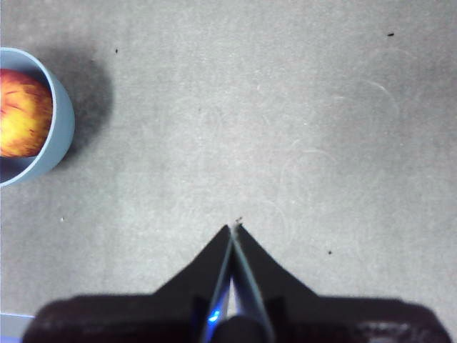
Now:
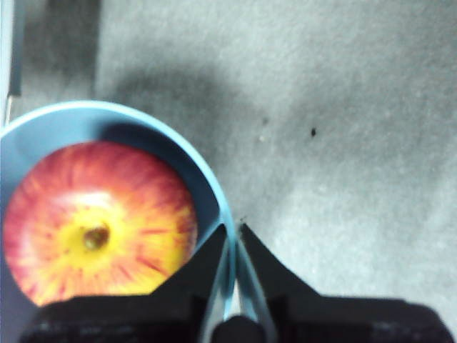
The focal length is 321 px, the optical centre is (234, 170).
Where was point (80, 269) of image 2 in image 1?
out of view
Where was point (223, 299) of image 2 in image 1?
moved
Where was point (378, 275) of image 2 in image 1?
[158, 113]
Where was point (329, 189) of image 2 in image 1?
[127, 75]
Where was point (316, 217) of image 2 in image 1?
[124, 91]
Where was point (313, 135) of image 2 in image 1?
[116, 51]
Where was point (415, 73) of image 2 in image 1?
[152, 14]
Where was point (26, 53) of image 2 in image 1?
out of view
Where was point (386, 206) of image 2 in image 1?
[154, 76]
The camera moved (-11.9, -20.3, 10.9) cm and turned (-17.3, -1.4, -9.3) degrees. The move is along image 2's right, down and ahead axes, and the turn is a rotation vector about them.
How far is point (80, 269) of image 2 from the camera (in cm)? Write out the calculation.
In image 1: out of view, so can't triangulate
Depth by eye ~ 11.7 cm
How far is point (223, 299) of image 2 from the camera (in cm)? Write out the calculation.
In image 1: it moved, so can't triangulate
Depth by eye ~ 10.8 cm
